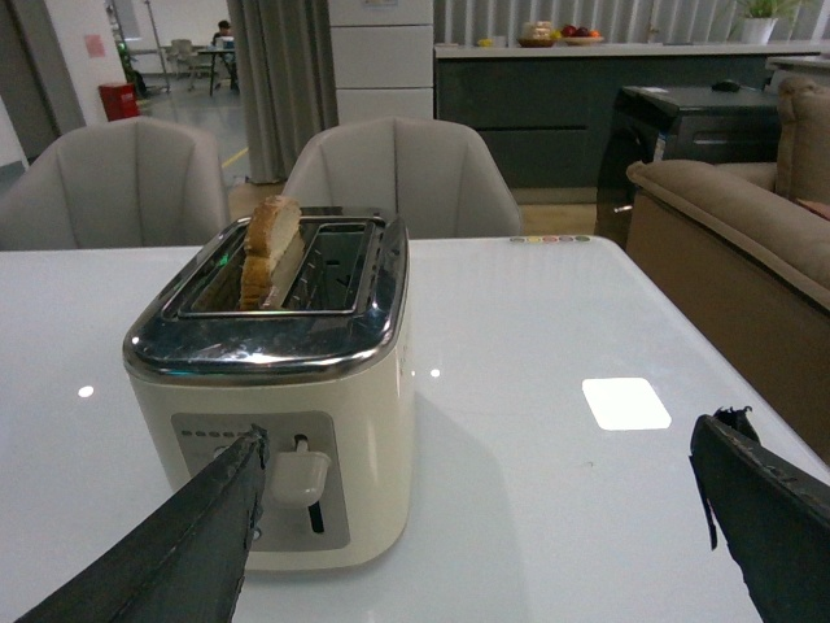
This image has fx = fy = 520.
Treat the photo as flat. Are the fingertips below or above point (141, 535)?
above

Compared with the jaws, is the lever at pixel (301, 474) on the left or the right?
left

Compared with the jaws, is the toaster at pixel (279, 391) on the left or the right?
left

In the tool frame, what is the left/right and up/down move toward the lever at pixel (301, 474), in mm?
left 65 mm; down 124 mm

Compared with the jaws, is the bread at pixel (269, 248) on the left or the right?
left

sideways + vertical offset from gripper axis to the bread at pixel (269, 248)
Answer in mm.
left 103 mm; down 57 mm

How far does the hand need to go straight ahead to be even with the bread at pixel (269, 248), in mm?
230 mm

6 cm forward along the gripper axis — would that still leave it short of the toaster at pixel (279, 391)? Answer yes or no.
yes

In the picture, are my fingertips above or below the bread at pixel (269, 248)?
below

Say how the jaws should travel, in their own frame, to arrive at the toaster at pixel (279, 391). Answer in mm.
left 76 mm; down 88 mm; forward 125 mm

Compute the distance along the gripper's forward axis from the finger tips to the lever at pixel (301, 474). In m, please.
0.105 m

